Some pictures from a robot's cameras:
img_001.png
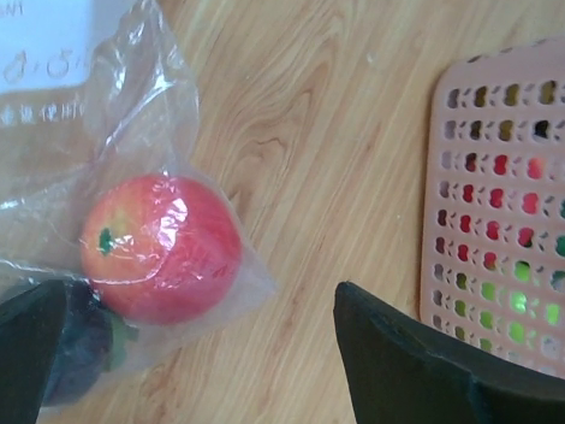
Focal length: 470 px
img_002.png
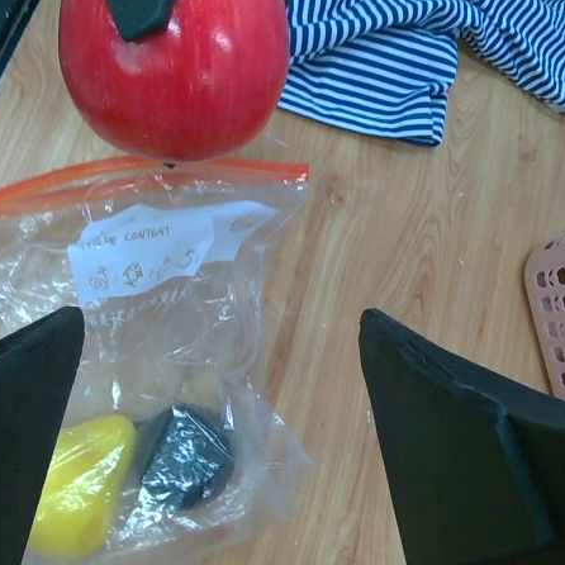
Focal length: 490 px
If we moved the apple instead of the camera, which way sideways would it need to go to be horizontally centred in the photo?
right

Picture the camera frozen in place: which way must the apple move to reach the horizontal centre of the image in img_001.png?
right

